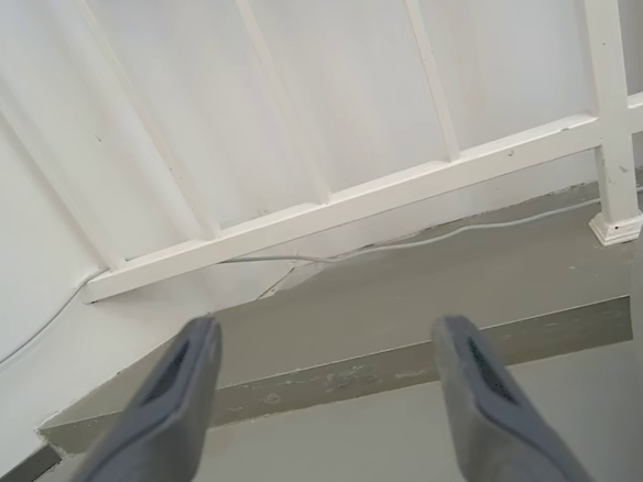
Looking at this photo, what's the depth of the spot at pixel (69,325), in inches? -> 36.8 inches.
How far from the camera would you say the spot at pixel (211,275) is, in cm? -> 107.8 centimetres.
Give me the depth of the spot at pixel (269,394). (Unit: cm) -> 82.3 centimetres.
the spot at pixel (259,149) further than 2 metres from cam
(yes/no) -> No.
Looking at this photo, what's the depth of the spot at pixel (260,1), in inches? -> 36.7 inches.
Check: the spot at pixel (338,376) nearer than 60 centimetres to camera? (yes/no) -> No.
